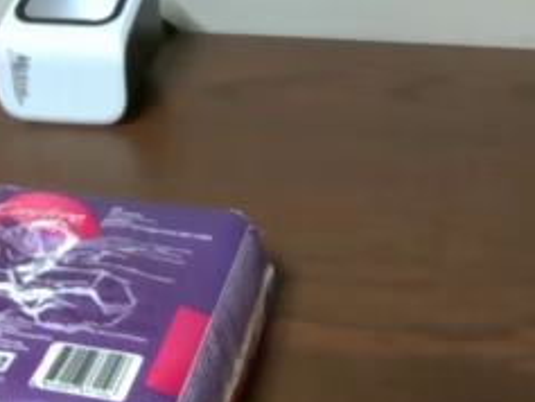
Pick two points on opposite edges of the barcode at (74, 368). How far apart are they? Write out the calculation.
Actual span ≈ 3.0 cm
Edge pixels: (42, 363), (134, 379)
Span in the image = sqrt((134 - 42)^2 + (379 - 363)^2) = 93 px
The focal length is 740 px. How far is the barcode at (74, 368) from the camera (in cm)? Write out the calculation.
Distance from the camera = focal length * actual span / span in the image = 740 * 3.0 / 93 = 23.9 cm
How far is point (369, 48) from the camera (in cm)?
58.4
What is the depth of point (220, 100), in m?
0.513
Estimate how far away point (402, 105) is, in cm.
50.7
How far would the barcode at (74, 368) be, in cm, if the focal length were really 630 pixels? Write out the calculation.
Distance from the camera = focal length * actual span / span in the image = 630 * 3.0 / 93 = 20.3 cm
